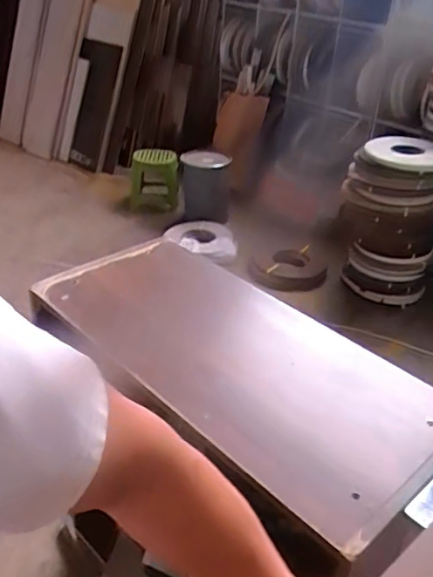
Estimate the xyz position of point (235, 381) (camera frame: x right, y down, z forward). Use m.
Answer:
(0.031, 0.154, 0.912)

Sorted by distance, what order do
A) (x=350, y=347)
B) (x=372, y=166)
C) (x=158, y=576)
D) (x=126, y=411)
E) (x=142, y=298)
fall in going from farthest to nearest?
1. (x=372, y=166)
2. (x=158, y=576)
3. (x=142, y=298)
4. (x=350, y=347)
5. (x=126, y=411)

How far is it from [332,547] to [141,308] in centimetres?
59.8

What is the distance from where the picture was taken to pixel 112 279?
1.193m

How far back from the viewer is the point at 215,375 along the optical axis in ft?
3.000

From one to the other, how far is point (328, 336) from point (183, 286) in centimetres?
34.0

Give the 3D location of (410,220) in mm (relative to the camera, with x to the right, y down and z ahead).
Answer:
(862, -303, 2440)

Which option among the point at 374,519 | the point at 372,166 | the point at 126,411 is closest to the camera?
the point at 126,411

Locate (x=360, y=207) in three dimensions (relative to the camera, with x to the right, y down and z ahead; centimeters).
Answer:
(67.4, -38.2, 259.2)

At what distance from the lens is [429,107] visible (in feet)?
8.153

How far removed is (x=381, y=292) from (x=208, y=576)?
2.269 m

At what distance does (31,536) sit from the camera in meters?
1.507

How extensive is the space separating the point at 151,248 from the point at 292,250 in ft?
5.240

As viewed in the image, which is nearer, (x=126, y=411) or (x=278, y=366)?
(x=126, y=411)

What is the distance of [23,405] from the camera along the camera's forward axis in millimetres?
290

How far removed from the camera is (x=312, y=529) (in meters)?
0.673

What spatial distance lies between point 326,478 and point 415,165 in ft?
6.152

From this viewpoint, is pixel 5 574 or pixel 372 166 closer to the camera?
pixel 5 574

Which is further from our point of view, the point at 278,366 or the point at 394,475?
the point at 278,366

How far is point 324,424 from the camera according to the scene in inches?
33.47

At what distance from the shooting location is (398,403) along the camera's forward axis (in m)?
0.866

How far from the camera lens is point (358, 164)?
2.520 meters

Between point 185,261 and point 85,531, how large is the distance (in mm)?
778
